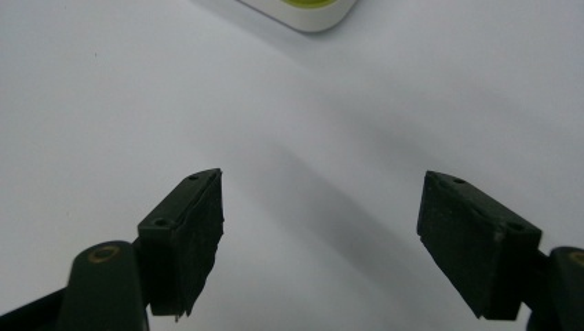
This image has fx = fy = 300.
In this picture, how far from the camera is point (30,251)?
It's about 17.5 centimetres away.
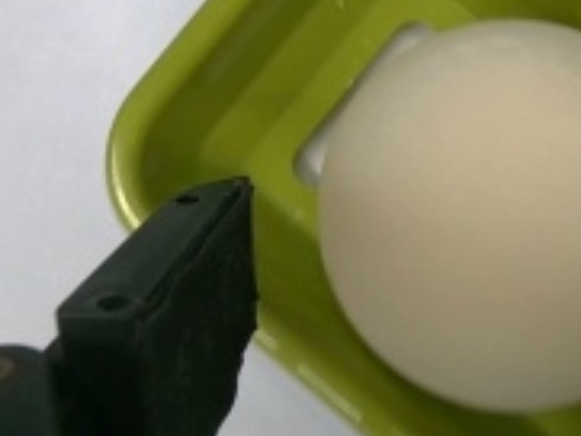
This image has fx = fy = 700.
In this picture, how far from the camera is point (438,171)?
It's about 10.9 centimetres away.
